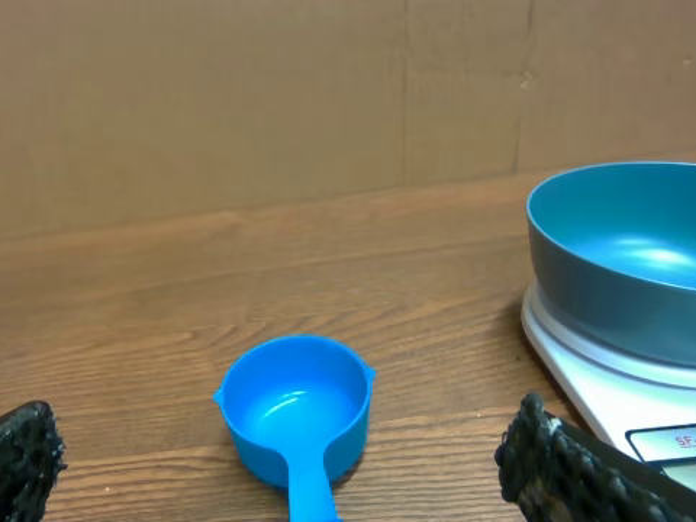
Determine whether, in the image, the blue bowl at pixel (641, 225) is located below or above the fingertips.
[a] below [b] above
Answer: b
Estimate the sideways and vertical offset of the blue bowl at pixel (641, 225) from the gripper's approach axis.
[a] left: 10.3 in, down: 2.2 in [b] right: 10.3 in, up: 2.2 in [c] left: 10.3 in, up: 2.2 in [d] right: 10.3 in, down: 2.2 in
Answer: d
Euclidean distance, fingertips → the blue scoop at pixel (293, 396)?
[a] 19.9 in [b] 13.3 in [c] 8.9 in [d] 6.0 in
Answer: c
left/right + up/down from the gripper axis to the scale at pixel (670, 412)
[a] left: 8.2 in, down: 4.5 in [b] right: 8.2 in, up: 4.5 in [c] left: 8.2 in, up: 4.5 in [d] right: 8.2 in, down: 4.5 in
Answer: d
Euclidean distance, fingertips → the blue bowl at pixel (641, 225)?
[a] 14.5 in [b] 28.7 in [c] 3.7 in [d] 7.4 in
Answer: a
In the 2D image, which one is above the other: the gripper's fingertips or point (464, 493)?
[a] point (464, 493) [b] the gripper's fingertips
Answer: b
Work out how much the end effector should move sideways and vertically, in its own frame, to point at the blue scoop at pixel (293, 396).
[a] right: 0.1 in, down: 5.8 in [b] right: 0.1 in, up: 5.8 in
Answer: a
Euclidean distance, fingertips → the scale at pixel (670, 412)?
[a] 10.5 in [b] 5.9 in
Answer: a
